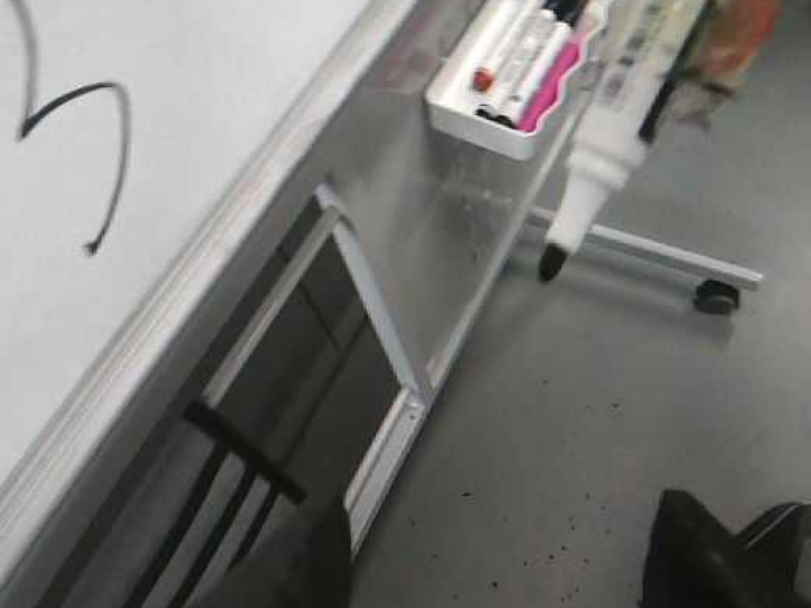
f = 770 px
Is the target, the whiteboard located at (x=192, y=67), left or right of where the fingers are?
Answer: Left, as far as I can tell.
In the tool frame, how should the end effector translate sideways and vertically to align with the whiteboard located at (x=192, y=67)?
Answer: The gripper should go 4.7 in left and 2.3 in up.
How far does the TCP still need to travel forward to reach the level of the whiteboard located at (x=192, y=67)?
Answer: Around 9.0 in forward.
